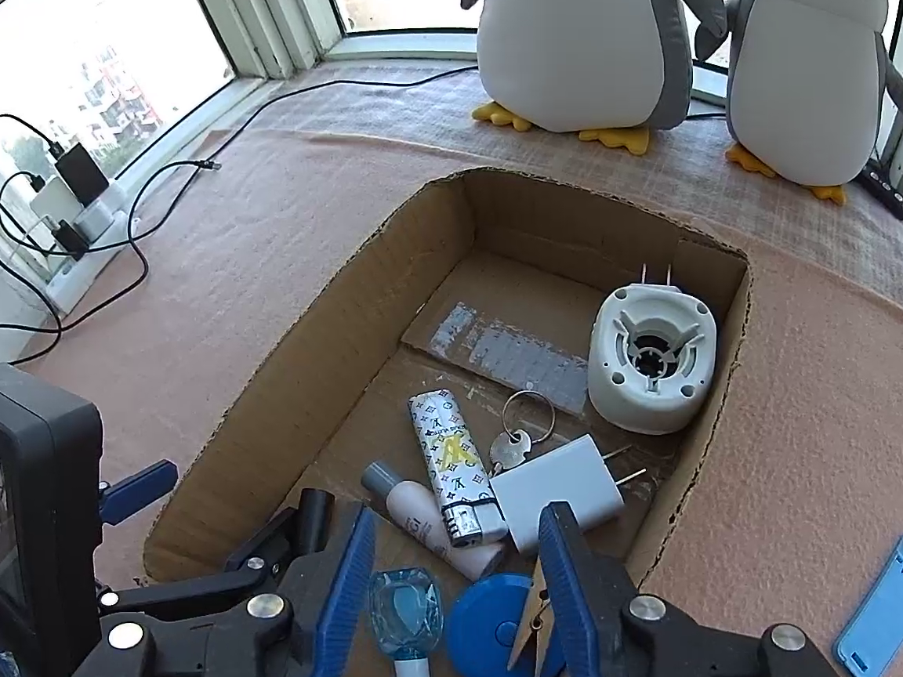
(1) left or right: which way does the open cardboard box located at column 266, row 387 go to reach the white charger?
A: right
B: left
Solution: A
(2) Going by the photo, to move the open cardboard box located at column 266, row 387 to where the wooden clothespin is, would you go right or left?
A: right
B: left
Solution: A
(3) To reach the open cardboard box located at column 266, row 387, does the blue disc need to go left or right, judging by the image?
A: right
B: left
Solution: B
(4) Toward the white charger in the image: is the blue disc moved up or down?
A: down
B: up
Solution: B
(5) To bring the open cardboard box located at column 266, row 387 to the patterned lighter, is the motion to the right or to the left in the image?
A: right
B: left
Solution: A
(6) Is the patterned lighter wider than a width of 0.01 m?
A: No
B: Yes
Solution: B
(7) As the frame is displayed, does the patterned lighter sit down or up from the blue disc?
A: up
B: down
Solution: A
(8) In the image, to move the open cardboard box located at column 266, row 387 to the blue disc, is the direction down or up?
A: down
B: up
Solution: A
